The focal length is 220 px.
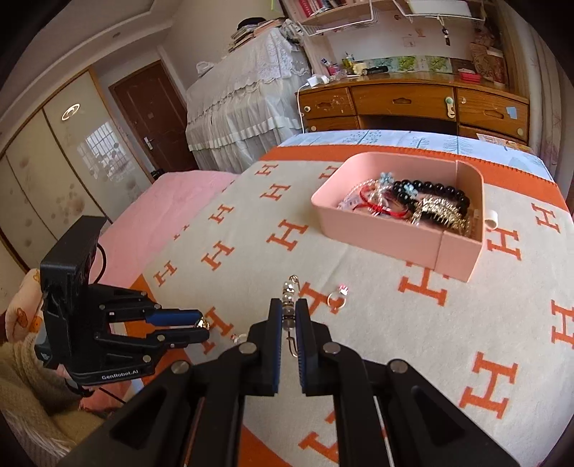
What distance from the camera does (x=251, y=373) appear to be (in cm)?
7.2

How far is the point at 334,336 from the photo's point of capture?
168 millimetres

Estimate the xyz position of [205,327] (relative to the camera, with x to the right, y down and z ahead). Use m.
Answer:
(-0.087, 0.084, 0.209)

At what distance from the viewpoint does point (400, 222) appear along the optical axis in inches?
6.40

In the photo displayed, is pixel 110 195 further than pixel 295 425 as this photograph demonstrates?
Yes

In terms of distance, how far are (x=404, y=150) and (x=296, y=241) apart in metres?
0.264

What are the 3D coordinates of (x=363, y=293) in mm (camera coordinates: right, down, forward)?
(67, 41, 185)

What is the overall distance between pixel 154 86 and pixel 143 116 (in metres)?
0.517

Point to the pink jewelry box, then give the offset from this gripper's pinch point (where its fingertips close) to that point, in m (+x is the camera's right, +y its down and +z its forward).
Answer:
(387, 236), offset (0.089, -0.046, 0.054)

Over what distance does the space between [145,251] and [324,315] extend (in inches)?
32.70

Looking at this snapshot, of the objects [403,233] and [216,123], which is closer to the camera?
[403,233]

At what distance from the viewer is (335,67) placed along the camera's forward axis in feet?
3.437

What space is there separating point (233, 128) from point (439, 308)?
1667 millimetres

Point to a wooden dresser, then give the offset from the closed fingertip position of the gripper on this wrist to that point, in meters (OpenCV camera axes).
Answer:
[412, 104], offset (0.527, -0.641, 0.545)

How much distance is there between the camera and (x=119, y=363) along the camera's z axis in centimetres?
11.3

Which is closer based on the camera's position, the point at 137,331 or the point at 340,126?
the point at 137,331

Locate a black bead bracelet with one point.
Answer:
(430,190)

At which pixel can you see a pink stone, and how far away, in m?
(337,298), 0.192 m

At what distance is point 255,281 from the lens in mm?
243

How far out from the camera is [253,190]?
0.409 meters

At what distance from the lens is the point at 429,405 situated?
46mm

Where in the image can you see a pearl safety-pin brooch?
(288, 298)
